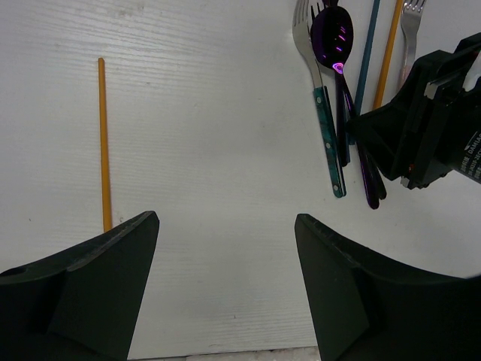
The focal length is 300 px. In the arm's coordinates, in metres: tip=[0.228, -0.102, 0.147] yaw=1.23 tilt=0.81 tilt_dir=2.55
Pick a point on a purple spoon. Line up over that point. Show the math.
Purple spoon: pixel (333, 37)
Where the gripper would land: (196, 187)
Error right in the picture ≈ 0.124 m
Error up in the picture ≈ 0.139 m
Picture right, in the arm's axes = (cos(yaw), sin(yaw)) = (cos(1.23), sin(1.23)) = (0.334, 0.942)
Picture up, in the arm's axes = (-sin(yaw), cos(yaw)) = (-0.942, 0.334)
Move = error right * picture right + error up * picture up = 0.124 * (0.334, 0.942) + 0.139 * (-0.942, 0.334) = (-0.090, 0.163) m
Goal = tip + move = (0.228, -0.102) + (-0.090, 0.163) = (0.138, 0.061) m
Length of the move = sqrt((-0.090)^2 + 0.163^2) = 0.186 m
Lined up before moving (within 0.02 m)? 0.186 >= 0.02, so no
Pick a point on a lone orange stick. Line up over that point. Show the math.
Lone orange stick: pixel (104, 143)
Where the gripper would land: (196, 187)
Error right in the picture ≈ -0.080 m
Error up in the picture ≈ 0.041 m
Picture right, in the arm's axes = (cos(yaw), sin(yaw)) = (cos(1.23), sin(1.23)) = (0.334, 0.942)
Picture up, in the arm's axes = (-sin(yaw), cos(yaw)) = (-0.942, 0.334)
Move = error right * picture right + error up * picture up = -0.080 * (0.334, 0.942) + 0.041 * (-0.942, 0.334) = (-0.065, -0.062) m
Goal = tip + move = (0.228, -0.102) + (-0.065, -0.062) = (0.163, -0.164) m
Length of the move = sqrt((-0.065)^2 + (-0.062)^2) = 0.090 m
Lined up before moving (within 0.02 m)? 0.090 >= 0.02, so no
